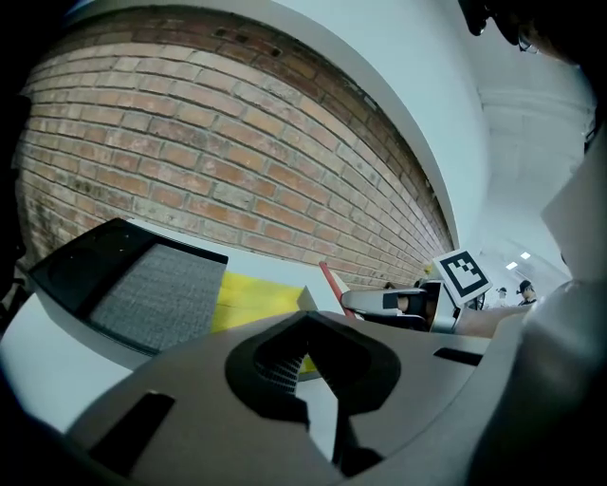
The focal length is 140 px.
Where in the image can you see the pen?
[332, 283]

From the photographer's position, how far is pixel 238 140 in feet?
1.063

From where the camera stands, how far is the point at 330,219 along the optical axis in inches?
21.39

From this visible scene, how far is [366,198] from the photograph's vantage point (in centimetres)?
56.6

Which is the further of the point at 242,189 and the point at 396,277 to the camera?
the point at 396,277

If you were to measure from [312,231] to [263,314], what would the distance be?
348mm

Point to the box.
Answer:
(151, 285)

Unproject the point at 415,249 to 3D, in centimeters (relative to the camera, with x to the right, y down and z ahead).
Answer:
(86.2, 5.4, 94.9)

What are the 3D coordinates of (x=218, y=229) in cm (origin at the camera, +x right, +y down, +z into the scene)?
(-26.6, -4.0, 40.4)

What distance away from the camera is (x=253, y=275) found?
368 mm

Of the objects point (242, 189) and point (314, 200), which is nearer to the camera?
point (242, 189)

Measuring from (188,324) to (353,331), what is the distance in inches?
6.90

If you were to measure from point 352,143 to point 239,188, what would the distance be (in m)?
0.414

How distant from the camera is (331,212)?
530 mm

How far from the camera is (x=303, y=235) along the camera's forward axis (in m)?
0.529

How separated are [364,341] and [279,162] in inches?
17.70

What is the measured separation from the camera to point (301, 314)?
0.099 metres

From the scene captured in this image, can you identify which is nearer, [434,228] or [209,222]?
[209,222]

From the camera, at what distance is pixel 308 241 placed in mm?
547
